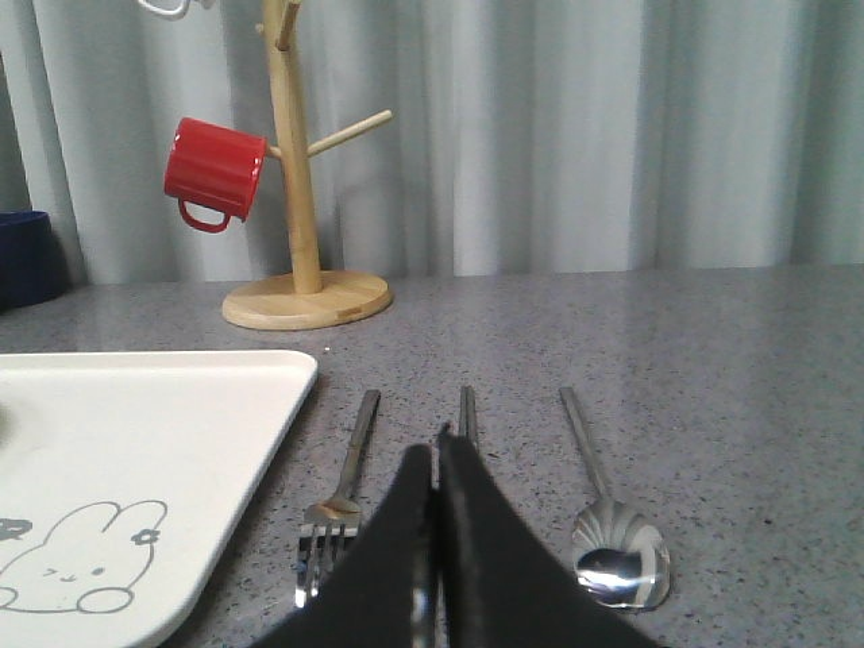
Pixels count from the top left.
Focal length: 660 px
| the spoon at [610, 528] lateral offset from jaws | right: 7.1 cm |
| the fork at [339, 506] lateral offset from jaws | left: 4.1 cm |
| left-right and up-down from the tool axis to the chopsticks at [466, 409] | right: 1.8 cm / down: 12.3 cm |
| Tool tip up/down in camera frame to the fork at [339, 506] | down |
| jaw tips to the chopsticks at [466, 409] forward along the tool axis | 24.9 cm |
